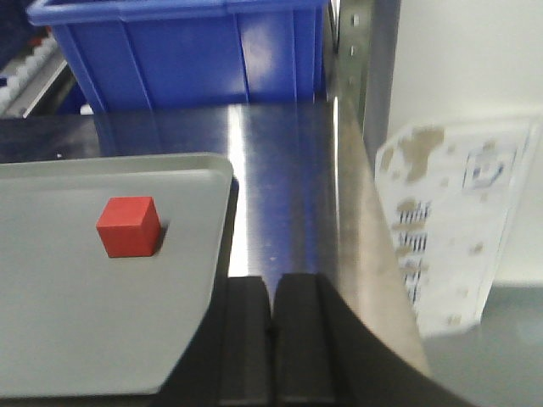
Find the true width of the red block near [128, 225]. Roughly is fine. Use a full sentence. Measured across, the red block near [128, 225] comes to 5 centimeters.
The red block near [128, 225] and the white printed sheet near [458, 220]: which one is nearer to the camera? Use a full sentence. The nearer to the camera, of the red block near [128, 225] and the white printed sheet near [458, 220], is the red block.
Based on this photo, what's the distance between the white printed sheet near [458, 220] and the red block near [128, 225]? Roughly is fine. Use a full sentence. distance from the white printed sheet near [458, 220] to the red block near [128, 225] is roughly 80 centimeters
